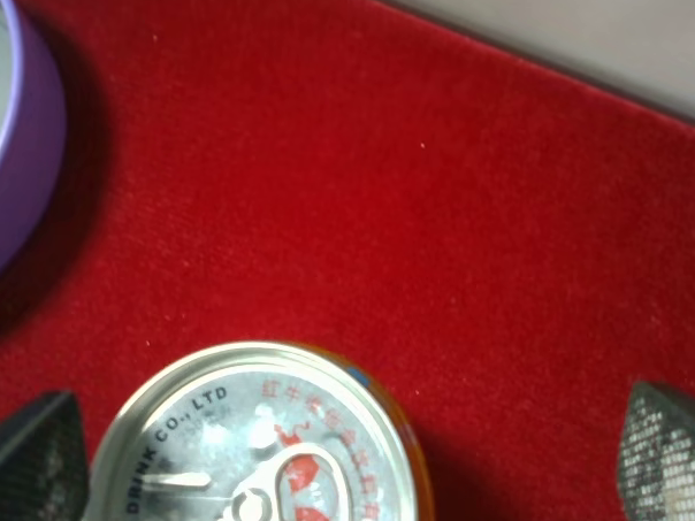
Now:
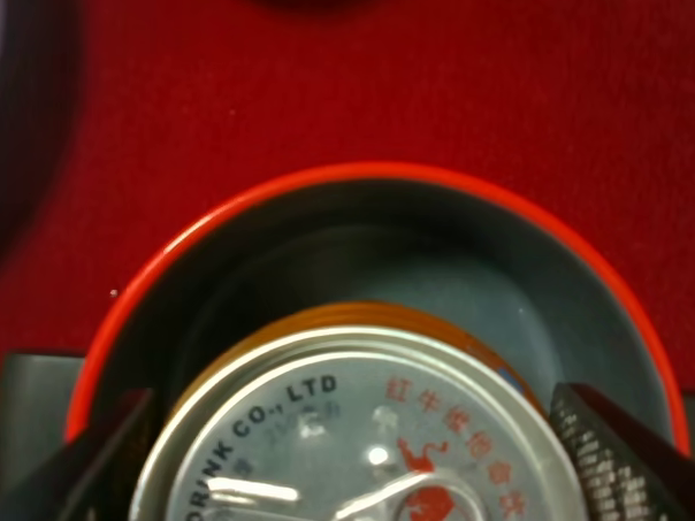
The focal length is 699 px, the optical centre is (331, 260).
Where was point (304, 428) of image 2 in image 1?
moved
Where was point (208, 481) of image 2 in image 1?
moved
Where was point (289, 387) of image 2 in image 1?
moved
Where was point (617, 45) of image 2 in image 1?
out of view
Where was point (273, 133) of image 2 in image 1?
out of view
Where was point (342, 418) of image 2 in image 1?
moved
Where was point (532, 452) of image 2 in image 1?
moved
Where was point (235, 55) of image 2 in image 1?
out of view
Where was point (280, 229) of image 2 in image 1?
out of view
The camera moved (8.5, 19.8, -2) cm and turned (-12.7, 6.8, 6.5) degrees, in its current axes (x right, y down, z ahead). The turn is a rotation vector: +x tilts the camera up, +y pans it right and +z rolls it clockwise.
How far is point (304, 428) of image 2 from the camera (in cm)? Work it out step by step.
Same point in image 1: it moved, so can't triangulate
Estimated depth ≈ 10.0 cm
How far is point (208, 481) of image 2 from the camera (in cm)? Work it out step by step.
Same point in image 1: it moved, so can't triangulate
Estimated depth ≈ 9.9 cm
